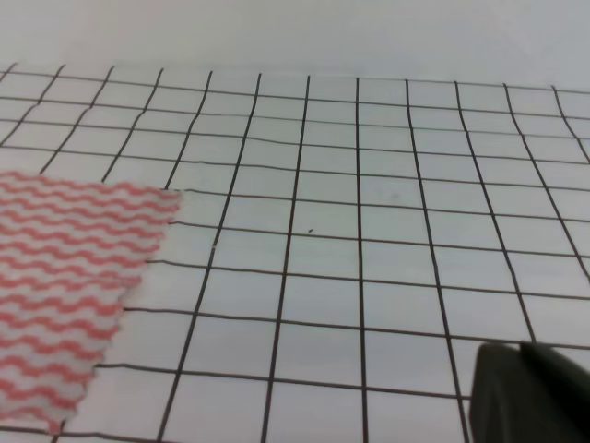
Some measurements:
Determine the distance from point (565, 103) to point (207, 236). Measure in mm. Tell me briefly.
The distance separating point (565, 103) and point (207, 236) is roughly 372 mm.
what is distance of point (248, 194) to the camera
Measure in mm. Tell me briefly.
Point (248, 194) lies at roughly 391 mm from the camera.
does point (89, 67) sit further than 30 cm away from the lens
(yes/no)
Yes
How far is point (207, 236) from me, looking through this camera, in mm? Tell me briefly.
In camera coordinates, point (207, 236) has a depth of 354 mm.
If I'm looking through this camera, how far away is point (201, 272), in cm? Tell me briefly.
The estimated depth of point (201, 272) from the camera is 32.8 cm.
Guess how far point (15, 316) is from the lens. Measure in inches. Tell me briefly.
Relative to the camera, point (15, 316) sits at a depth of 11.6 in.
